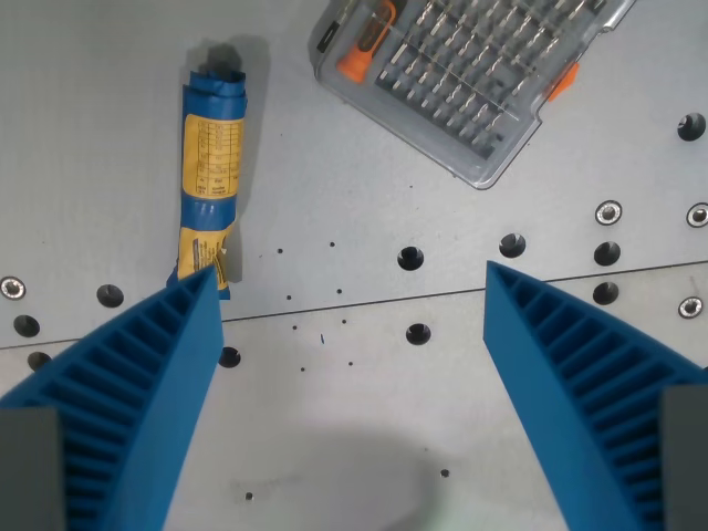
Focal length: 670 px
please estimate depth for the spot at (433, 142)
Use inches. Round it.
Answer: 16 inches
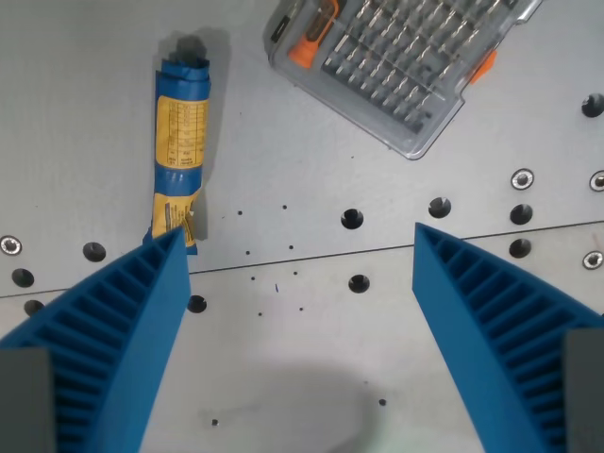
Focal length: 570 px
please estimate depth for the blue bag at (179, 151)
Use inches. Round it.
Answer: 16 inches
